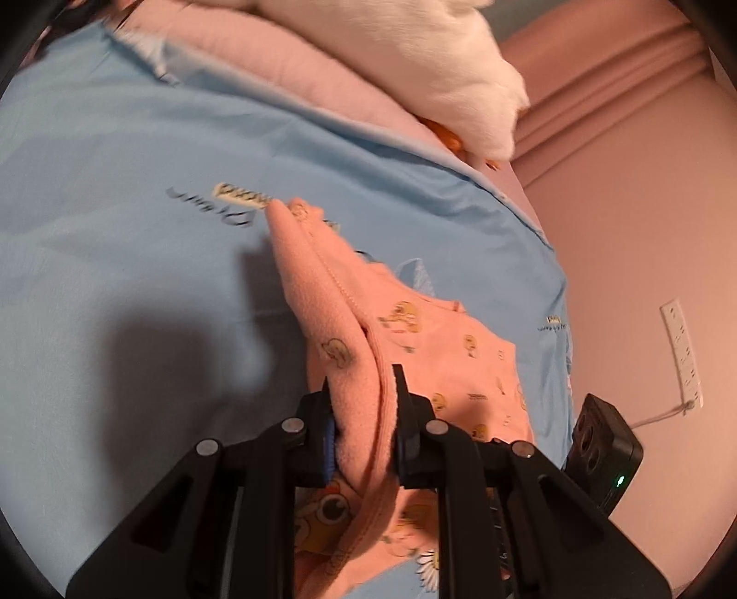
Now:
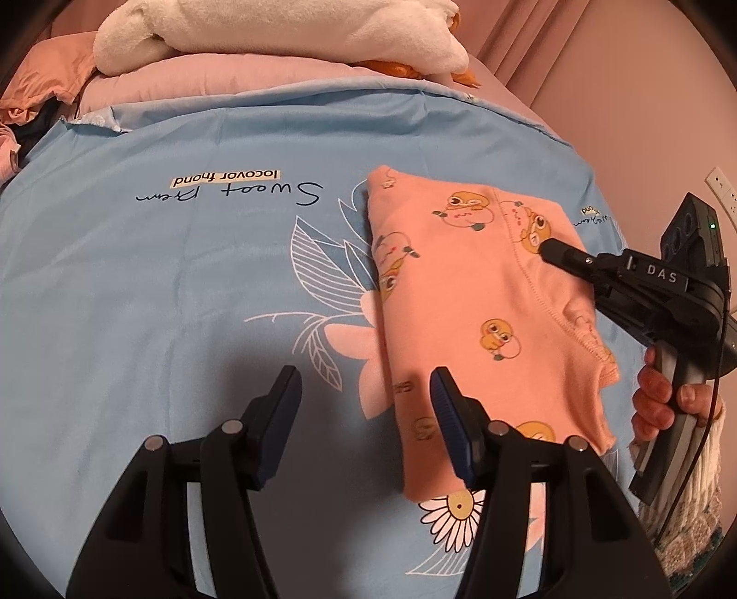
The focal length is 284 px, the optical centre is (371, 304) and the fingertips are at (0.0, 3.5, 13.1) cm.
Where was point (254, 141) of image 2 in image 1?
[311, 171]
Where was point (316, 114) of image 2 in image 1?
[382, 171]
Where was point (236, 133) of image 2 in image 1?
[296, 152]
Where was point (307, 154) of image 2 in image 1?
[360, 210]
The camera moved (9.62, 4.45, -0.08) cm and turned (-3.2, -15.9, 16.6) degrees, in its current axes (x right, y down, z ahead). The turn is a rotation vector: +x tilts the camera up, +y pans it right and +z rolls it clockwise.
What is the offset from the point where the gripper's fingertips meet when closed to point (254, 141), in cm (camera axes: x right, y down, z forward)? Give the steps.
Same point in image 1: (311, 171)
Lens distortion: too large to triangulate
Depth by eye ≈ 23.5 cm
Right of the camera ≈ -11.7 cm
Down from the camera ≈ -16.4 cm
From the fingertips = (right, down, depth) - fingertips = (-11.7, -16.4, 23.5) - (0.0, 3.5, 13.1) = (-11.7, -19.9, 10.4) cm
Between the fingers? no
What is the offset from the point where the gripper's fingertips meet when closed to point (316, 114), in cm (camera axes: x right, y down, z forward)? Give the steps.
Same point in image 1: (382, 171)
Lens distortion: too large to triangulate
Depth by eye ≈ 24.6 cm
Right of the camera ≈ -5.8 cm
Down from the camera ≈ -20.0 cm
From the fingertips = (right, down, depth) - fingertips = (-5.8, -20.0, 24.6) - (0.0, 3.5, 13.1) = (-5.8, -23.5, 11.5) cm
Between the fingers? no
